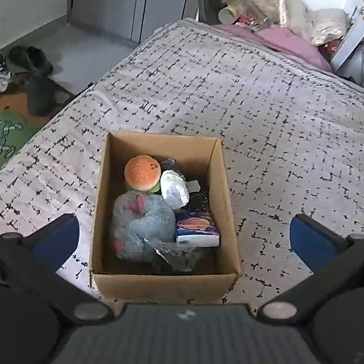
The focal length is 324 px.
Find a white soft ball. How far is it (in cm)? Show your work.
Position in the image: (174, 188)
Opposite edges: (164, 171), (182, 207)
Size in the image = √((182 − 164)² + (207 − 171)²) = 40 px
Actual size ≈ 5.0 cm
Distance from the camera = focal length × actual size / size in the image = 324 × 5.0 / 40 = 40.5 cm
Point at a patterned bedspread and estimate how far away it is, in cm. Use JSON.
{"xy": [296, 110], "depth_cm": 67.8}
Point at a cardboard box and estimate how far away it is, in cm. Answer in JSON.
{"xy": [224, 196], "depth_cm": 38.1}
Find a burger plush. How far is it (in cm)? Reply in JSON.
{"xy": [142, 172], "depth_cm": 41.6}
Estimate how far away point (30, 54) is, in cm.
133.7
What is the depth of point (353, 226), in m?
0.467
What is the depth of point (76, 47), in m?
1.558
